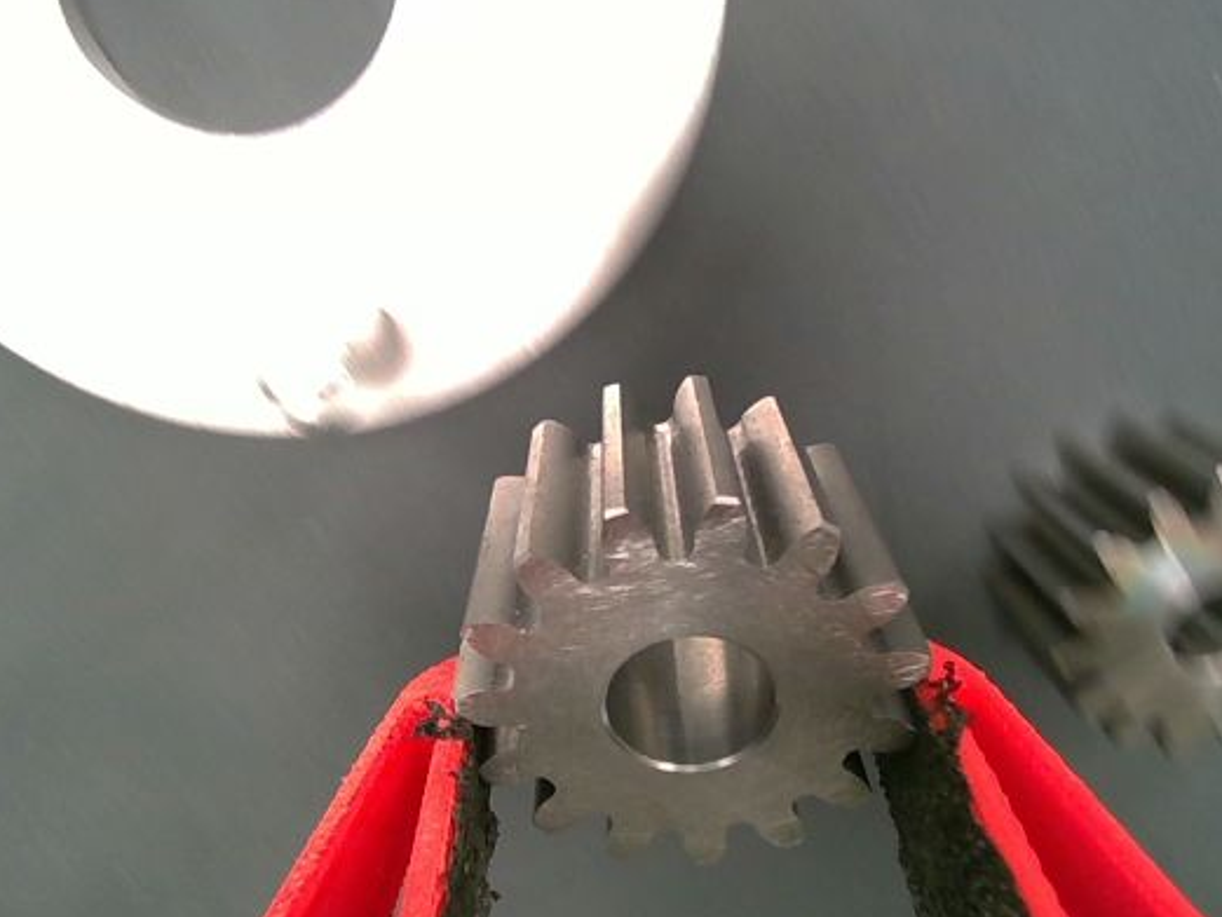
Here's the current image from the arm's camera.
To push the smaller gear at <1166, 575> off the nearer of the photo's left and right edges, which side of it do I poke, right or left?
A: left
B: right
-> A: left
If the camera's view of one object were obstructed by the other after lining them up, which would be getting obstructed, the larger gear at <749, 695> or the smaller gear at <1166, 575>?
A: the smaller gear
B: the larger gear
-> A: the smaller gear
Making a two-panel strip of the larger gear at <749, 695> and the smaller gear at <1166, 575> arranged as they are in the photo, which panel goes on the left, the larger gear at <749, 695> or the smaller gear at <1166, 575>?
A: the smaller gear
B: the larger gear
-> B: the larger gear
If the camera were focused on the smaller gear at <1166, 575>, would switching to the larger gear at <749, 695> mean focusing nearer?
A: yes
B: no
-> A: yes
